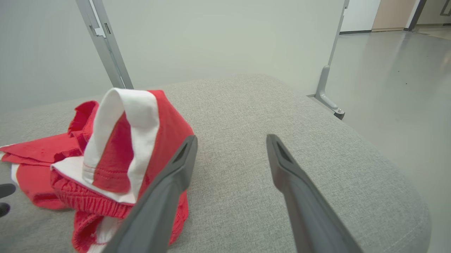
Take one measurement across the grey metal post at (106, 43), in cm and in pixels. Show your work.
Actual span ≈ 7.6 cm
Endpoints: (95, 47), (115, 40)
Span in the image = √((115 - 95)² + (47 - 40)²) = 21 px
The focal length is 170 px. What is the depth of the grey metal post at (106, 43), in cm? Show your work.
Distance = focal length × actual span / span in the image = 170 × 7.6 / 21 = 61.5 cm
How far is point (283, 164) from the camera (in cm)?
8.1
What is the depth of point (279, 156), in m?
0.09
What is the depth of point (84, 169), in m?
0.13
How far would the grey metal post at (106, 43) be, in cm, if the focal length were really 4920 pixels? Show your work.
Distance = focal length × actual span / span in the image = 4920 × 7.6 / 21 = 1780.6 cm
